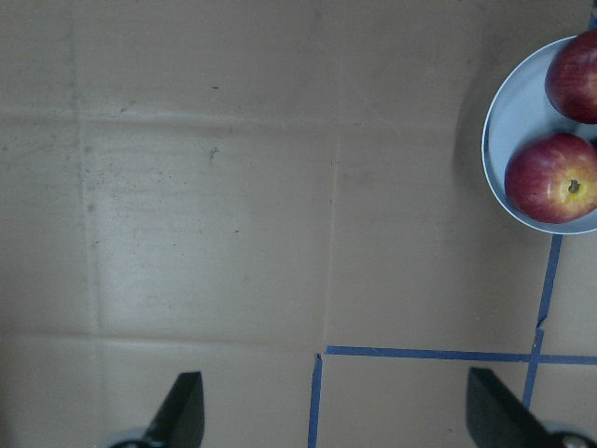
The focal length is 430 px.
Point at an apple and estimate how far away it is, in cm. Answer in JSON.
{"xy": [550, 181], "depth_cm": 35.9}
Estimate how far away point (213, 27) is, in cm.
39.7
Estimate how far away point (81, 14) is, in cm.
39.5
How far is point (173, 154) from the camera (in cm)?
42.3
